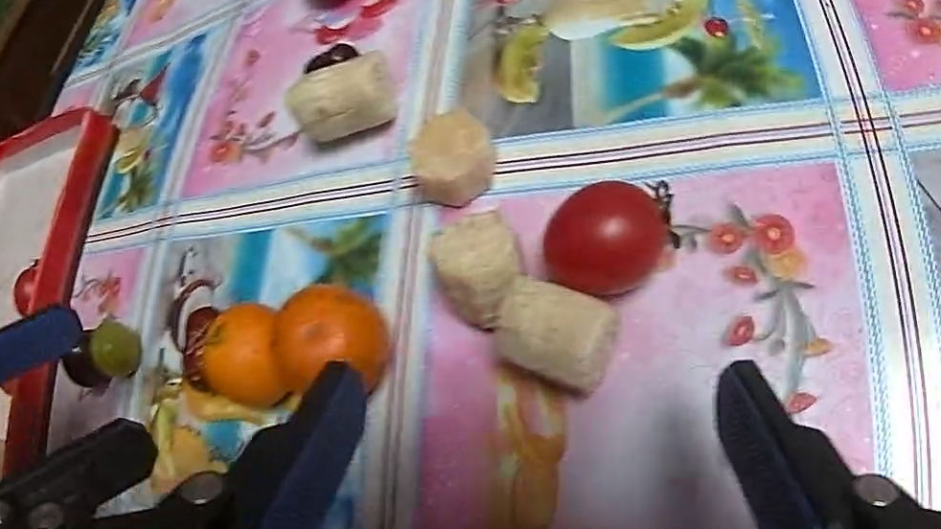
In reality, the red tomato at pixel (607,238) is three centimetres wide.
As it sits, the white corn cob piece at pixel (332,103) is three centimetres tall.
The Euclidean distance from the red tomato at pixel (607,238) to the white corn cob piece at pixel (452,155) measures six centimetres.
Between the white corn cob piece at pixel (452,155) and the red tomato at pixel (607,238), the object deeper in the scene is the white corn cob piece.
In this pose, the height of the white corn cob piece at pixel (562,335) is two centimetres.
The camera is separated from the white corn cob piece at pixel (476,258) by fifteen centimetres.
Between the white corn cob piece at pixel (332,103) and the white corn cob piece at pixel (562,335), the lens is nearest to the white corn cob piece at pixel (562,335).
